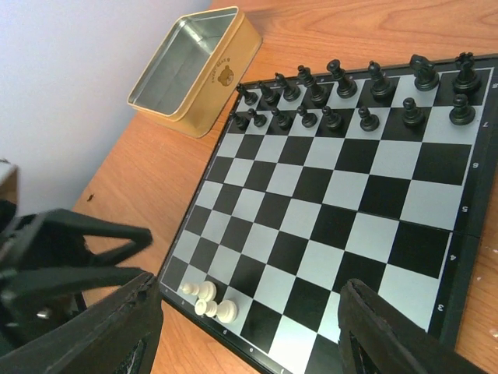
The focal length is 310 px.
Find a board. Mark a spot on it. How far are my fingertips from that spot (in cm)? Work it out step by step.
Where the fingertips would meet: at (253, 289), depth ≈ 9.6 cm
Board: at (299, 209), depth ≈ 26.9 cm
Forward = object depth - fingertip depth = 26.9 - 9.6 = 17.3 cm
Right of the fingertips ≈ 4.4 cm
Down from the fingertips ≈ -1.1 cm
Distance = sqrt(forward^2 + right^2 + down^2) = sqrt(17.3^2 + 4.4^2 + (-1.1)^2) = 17.9 cm
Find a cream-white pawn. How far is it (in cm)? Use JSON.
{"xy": [205, 291], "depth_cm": 28.1}
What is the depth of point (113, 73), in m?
0.607
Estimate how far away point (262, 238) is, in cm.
28.1
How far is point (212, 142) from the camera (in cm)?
41.7
